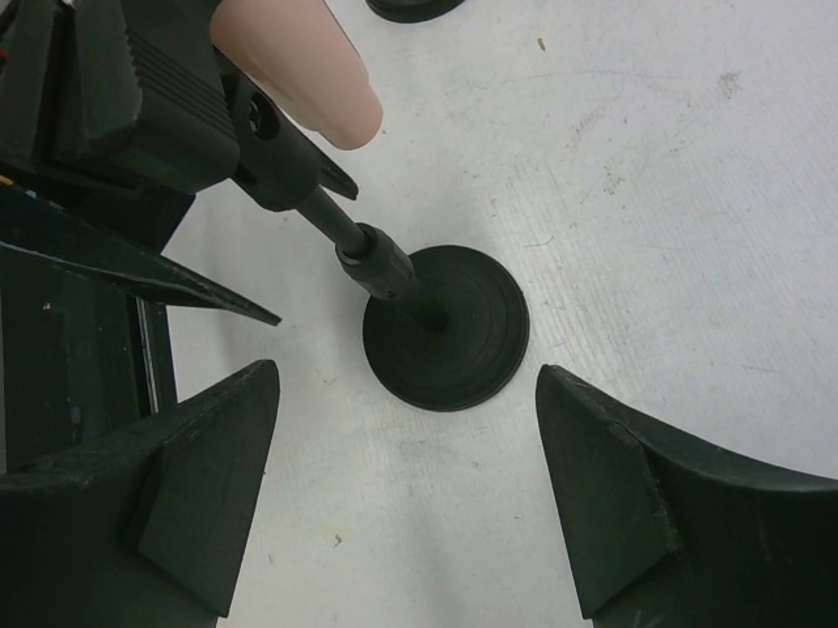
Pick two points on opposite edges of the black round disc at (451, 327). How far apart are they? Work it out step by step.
Physical span ≈ 10.8 cm
Opposite edges: (391, 392), (505, 270)
Span in pixels = √((505 - 391)² + (392 - 270)²) = 167 px
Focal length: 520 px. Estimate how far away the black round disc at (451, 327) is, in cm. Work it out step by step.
Depth = focal length · physical span / span in pixels = 520 · 10.8 / 167 = 33.6 cm
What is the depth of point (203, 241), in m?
0.42
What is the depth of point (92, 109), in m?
0.09
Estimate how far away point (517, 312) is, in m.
0.32
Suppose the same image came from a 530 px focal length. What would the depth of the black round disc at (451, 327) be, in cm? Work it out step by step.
Depth = focal length · physical span / span in pixels = 530 · 10.8 / 167 = 34.3 cm
